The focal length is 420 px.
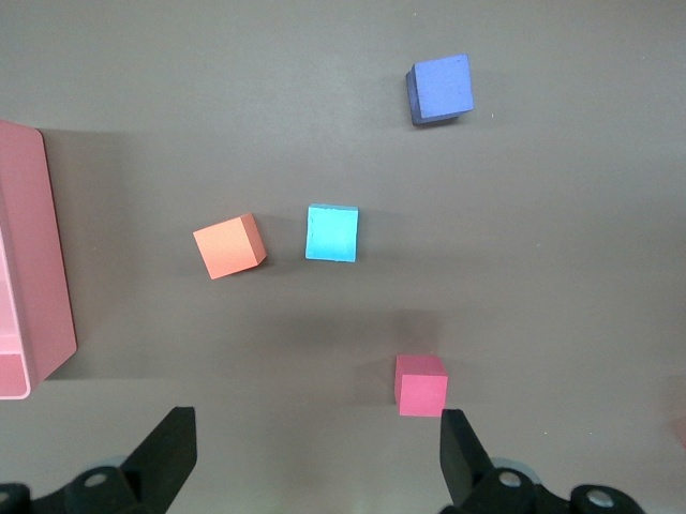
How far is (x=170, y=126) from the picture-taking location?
20.20 inches

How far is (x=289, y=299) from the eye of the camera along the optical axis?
1.848 feet

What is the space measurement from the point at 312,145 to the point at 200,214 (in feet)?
0.557

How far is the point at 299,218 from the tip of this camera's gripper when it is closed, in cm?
39.6

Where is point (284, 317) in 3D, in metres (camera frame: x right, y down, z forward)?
(-0.084, 0.076, 0.569)

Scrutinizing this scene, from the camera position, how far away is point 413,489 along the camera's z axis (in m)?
0.630

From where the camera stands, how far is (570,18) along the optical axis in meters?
0.490

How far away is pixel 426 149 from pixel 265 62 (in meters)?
0.222

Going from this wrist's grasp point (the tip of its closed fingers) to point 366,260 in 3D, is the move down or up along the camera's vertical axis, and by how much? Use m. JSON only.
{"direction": "up", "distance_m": 0.064}

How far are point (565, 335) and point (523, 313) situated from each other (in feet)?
0.232

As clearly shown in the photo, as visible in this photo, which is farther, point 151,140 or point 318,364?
point 318,364

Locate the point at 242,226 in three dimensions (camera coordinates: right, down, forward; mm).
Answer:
(-119, -41, 479)

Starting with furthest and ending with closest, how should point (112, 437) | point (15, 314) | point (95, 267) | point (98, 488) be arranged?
point (112, 437) → point (95, 267) → point (15, 314) → point (98, 488)

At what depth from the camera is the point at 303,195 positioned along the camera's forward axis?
1.747 feet

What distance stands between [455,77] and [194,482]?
26.07 inches

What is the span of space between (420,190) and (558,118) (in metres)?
0.192

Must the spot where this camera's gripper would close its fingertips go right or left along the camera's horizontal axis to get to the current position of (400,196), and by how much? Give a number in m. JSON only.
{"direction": "right", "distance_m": 0.080}

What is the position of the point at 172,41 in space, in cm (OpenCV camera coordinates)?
(-20.8, -26.4, 49.2)

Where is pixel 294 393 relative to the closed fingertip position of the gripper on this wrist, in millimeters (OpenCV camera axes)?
(-64, 127, 430)

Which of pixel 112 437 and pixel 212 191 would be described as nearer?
pixel 212 191

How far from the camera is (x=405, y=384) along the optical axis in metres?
0.527

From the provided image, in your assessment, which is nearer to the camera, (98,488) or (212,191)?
(98,488)

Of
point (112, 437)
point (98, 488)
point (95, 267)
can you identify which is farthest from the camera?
point (112, 437)

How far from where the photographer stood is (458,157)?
52.4 centimetres

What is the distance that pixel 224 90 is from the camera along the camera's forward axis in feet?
1.654

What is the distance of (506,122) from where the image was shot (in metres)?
0.515

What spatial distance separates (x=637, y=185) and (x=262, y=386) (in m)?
0.571
